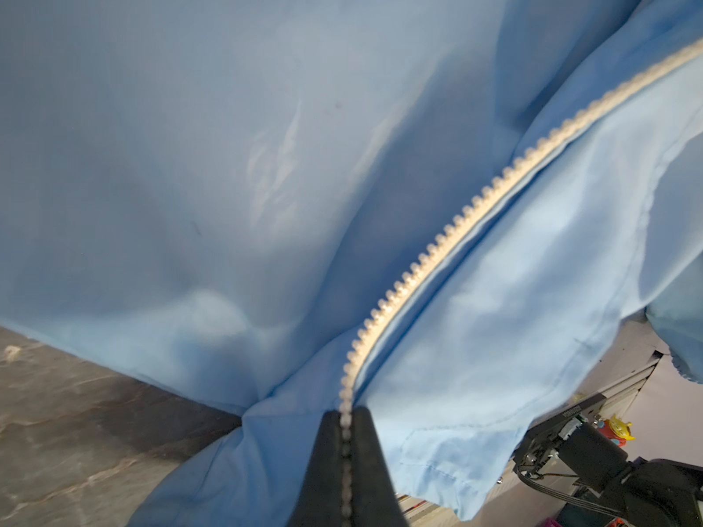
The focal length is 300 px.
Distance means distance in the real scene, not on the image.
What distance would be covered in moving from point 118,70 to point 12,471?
0.14m

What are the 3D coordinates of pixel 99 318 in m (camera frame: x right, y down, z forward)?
(-0.089, 0.018, 0.100)

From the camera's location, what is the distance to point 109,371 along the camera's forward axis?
0.11 metres

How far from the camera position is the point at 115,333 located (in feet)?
0.34

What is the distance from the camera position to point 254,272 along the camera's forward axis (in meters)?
0.12

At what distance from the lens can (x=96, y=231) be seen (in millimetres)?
90

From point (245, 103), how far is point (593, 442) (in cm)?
51.0

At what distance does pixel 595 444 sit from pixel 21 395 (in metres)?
0.53

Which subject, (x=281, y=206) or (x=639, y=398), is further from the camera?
(x=639, y=398)

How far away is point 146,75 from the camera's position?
79mm

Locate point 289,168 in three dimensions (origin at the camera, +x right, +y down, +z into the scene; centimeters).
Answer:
(-2.3, -3.2, 10.6)

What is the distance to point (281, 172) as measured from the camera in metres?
0.10

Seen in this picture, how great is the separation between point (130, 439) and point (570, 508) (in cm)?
94.3

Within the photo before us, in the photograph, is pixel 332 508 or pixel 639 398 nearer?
pixel 332 508

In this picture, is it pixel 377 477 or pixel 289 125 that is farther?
pixel 289 125

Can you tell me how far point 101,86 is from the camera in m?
0.08

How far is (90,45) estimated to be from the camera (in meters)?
0.07
